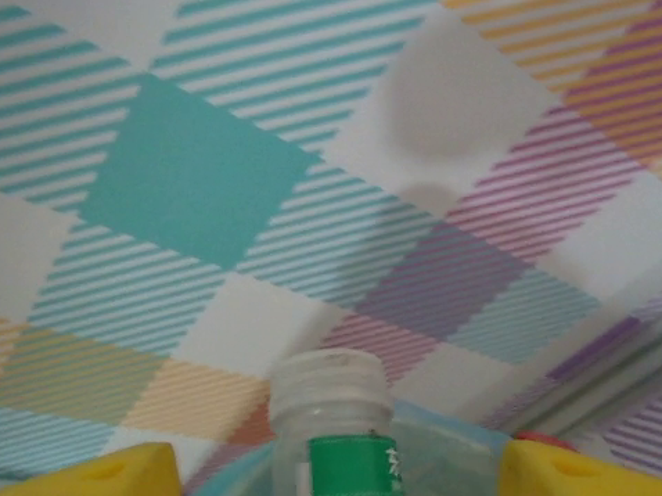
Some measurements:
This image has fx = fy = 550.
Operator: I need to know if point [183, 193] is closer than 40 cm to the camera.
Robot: Yes.
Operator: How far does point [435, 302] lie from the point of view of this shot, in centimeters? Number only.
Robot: 36.9
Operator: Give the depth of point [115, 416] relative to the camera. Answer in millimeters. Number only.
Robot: 386
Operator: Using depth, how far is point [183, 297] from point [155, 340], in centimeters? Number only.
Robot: 4.3
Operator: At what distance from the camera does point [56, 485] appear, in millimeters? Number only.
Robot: 73
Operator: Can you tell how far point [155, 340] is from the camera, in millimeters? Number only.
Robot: 340
